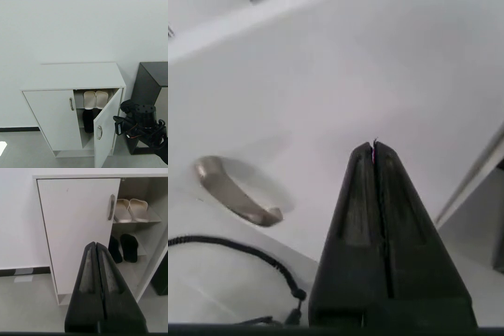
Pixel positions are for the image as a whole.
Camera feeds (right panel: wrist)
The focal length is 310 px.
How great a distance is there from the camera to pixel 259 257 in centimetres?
92.9

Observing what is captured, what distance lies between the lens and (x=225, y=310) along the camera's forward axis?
2.913ft

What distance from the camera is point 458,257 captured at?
852mm

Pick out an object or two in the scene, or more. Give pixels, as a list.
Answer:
- curved handle (236, 190)

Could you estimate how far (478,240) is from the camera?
0.857 meters

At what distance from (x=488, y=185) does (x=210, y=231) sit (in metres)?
0.884

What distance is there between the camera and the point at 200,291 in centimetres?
91.5

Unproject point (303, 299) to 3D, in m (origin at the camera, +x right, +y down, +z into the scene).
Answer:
(-0.091, 0.376, 0.877)

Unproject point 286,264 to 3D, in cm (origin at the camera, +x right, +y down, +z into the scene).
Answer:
(-14.4, 28.6, 91.1)

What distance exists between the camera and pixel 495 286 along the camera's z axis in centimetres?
80.6

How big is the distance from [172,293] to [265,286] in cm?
28.3

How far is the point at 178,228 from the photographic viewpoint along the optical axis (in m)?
0.992

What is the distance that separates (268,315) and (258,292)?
7.1 cm

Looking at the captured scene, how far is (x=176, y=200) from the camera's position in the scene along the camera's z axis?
102.7 cm

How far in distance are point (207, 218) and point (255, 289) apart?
27.8cm
